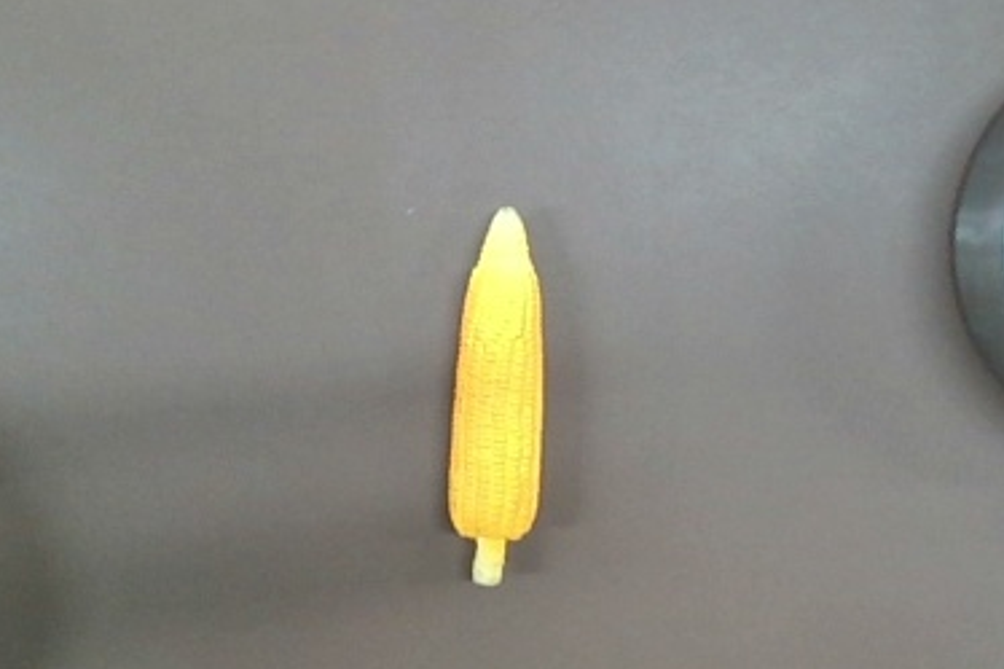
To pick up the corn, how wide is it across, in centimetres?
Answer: about 4.6 cm
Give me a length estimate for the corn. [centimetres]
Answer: about 20.8 cm
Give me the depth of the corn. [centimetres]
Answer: about 55.6 cm
